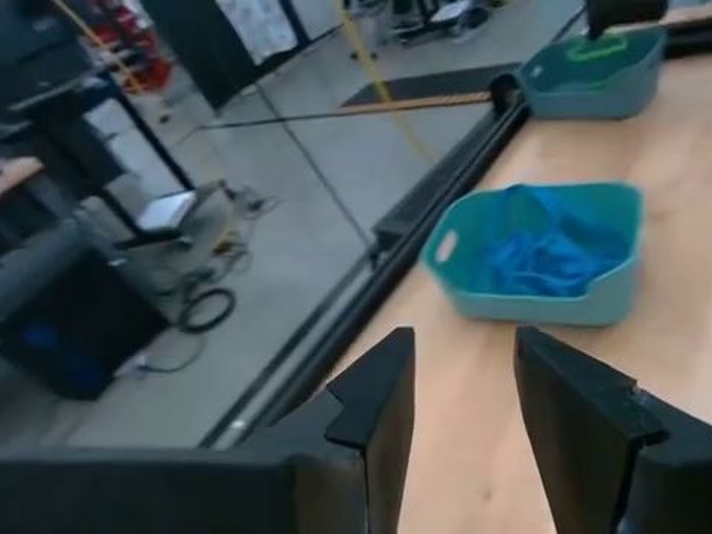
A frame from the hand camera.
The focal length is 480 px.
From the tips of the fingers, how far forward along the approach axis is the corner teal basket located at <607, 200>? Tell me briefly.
It's 26.3 centimetres.

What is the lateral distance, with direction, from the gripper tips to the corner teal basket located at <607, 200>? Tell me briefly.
From here, 12.7 centimetres right.

